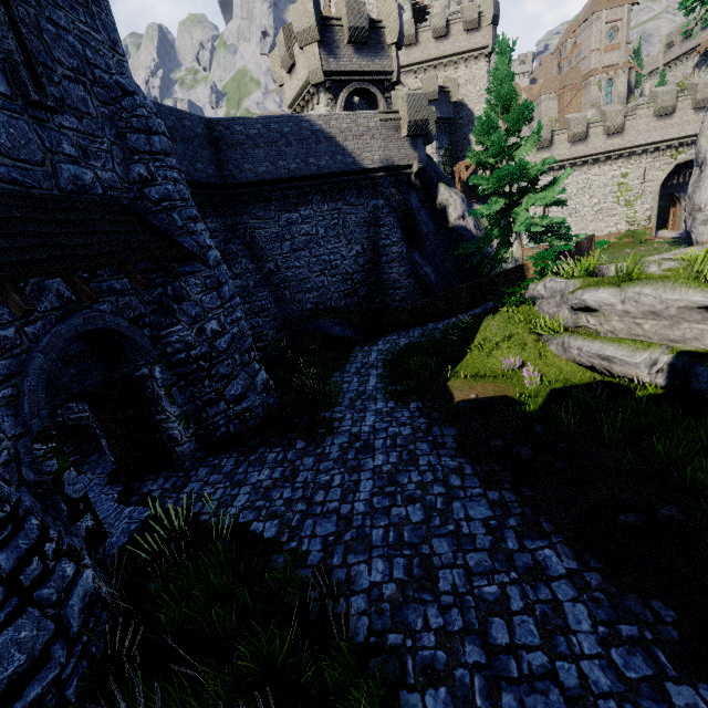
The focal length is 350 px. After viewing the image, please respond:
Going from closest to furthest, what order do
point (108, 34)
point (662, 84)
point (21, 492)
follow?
point (21, 492)
point (108, 34)
point (662, 84)

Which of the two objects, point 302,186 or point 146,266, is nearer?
point 146,266

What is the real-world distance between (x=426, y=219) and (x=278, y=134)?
8.84 metres

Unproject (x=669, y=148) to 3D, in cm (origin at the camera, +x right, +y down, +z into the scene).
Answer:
(2848, -1850, 3192)

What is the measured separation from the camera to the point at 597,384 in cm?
934

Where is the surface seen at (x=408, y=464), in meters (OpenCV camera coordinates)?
(1.19, 2.39, 7.69)

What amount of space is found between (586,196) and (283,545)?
133 feet

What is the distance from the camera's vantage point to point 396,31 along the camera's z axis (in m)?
20.9

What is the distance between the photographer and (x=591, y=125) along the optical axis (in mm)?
31359

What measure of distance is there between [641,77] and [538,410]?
9336 centimetres

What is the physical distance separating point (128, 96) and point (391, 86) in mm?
19037

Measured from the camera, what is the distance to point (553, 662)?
13.2 feet

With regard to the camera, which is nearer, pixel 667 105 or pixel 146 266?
pixel 146 266

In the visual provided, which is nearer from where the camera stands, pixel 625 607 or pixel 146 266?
pixel 625 607

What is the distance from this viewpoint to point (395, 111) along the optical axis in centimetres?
1816

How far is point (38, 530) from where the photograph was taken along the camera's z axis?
478cm

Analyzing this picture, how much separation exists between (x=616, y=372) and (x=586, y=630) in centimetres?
667

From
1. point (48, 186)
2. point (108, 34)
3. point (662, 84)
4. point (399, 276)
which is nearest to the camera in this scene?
point (48, 186)

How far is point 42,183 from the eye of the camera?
6.39 metres

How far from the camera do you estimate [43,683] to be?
412 centimetres

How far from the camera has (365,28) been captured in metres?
20.1

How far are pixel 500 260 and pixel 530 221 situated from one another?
3.64 m

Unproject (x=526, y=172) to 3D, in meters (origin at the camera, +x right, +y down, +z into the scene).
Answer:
(7.62, -8.06, 15.68)
